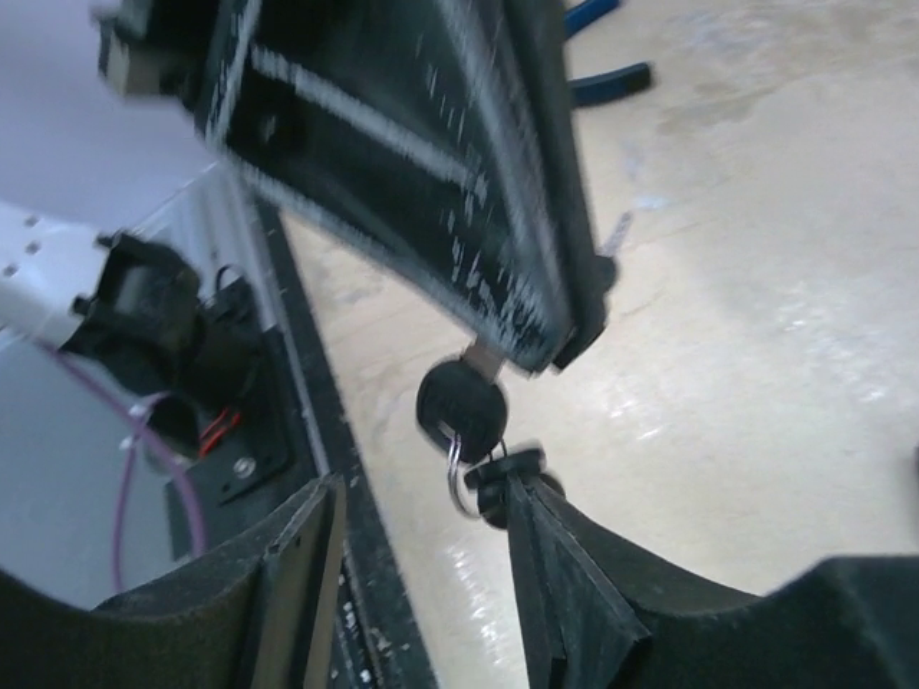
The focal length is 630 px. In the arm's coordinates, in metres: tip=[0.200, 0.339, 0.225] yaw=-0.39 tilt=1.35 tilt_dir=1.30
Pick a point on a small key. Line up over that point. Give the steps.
Small key: at (460, 401)
Spot straight below the gripper: (621, 634)
Error right in the picture ≈ 0.016 m, ignoring height (the point only appears left of the landing spot because of the viewpoint)
Error up in the picture ≈ 0.016 m
Picture right, in the arm's axes = (cos(yaw), sin(yaw)) = (cos(-0.39), sin(-0.39)) = (0.925, -0.380)
Picture up, in the arm's axes = (-sin(yaw), cos(yaw)) = (0.380, 0.925)
Move = error right × picture right + error up × picture up = 0.016 × (0.925, -0.380) + 0.016 × (0.380, 0.925) = (0.021, 0.009) m
Goal = tip + move = (0.200, 0.339) + (0.021, 0.009) = (0.221, 0.348) m
Length of the move = √(0.021² + 0.009²) = 0.023 m
Lined up to begin with (within 0.02 m)? 0.023 ≥ 0.02, so no
